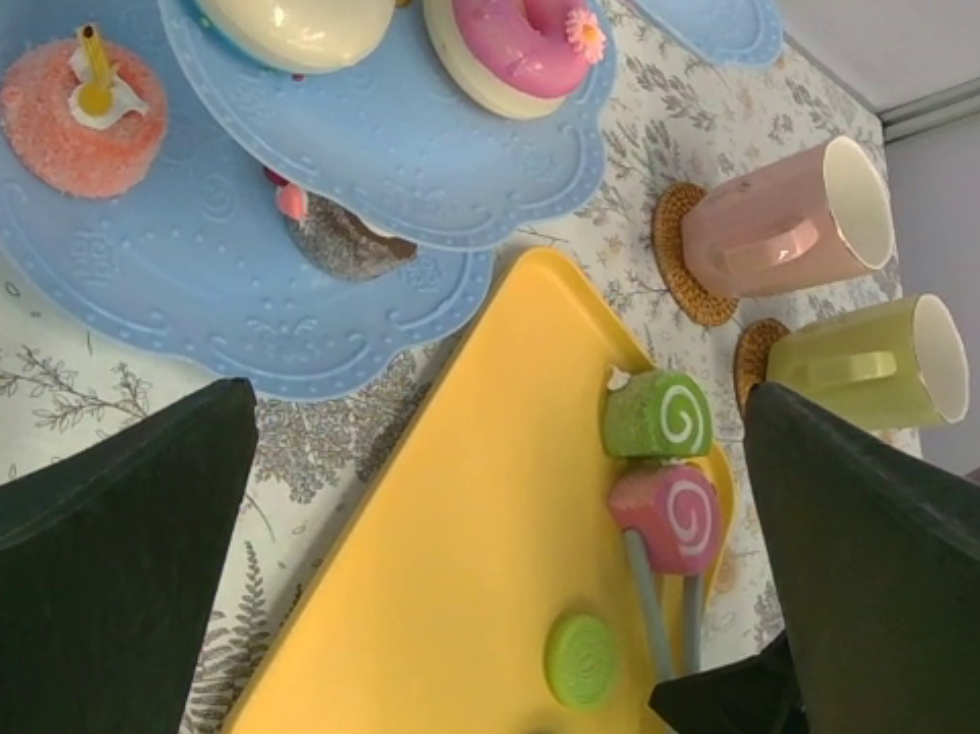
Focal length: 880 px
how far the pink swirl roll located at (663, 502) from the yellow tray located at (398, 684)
6.6 inches

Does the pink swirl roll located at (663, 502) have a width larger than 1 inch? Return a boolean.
True

